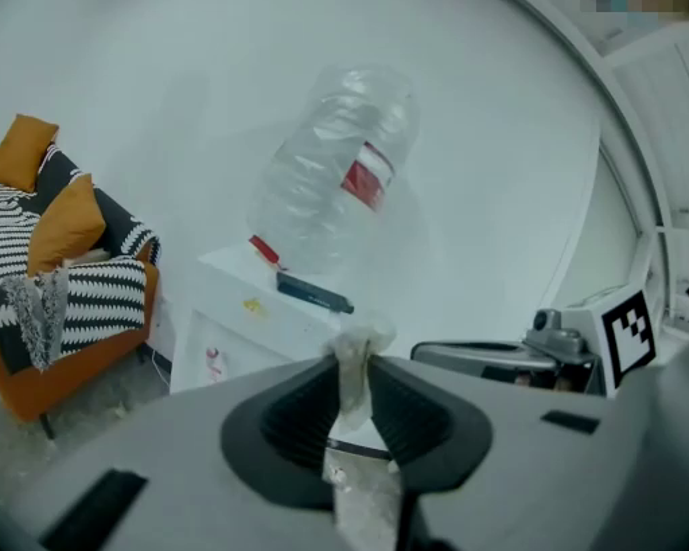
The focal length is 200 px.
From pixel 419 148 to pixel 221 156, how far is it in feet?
2.176

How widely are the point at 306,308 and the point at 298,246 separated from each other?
11.4 cm

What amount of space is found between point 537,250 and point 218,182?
1257 millimetres

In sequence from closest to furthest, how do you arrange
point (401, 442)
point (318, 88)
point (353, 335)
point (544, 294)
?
point (401, 442)
point (353, 335)
point (318, 88)
point (544, 294)

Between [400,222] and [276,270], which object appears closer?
[276,270]

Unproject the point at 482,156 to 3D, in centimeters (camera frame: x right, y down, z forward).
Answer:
(48.9, -41.7, 55.7)

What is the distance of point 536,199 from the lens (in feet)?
1.938

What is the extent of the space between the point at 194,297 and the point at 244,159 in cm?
48.5

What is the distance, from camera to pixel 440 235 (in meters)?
0.628

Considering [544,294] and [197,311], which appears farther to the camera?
[544,294]

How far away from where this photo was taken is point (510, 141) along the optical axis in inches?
21.11

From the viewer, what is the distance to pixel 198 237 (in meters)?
0.628

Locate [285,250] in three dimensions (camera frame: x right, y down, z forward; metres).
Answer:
(-0.110, -0.046, 0.372)

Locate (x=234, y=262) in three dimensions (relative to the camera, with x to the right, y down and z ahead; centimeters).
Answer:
(-21.0, -2.2, 36.5)

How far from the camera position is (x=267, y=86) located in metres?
0.503

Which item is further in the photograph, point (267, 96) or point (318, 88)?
point (267, 96)

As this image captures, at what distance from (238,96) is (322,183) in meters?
0.595

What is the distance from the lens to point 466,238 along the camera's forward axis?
2.069ft

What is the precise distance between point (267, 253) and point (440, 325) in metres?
0.646

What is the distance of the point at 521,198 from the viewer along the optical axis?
59.1cm

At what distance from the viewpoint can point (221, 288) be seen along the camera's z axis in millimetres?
330

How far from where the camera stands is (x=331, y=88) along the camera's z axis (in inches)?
11.30

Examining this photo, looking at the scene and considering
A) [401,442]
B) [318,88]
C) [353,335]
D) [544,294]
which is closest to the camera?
[401,442]
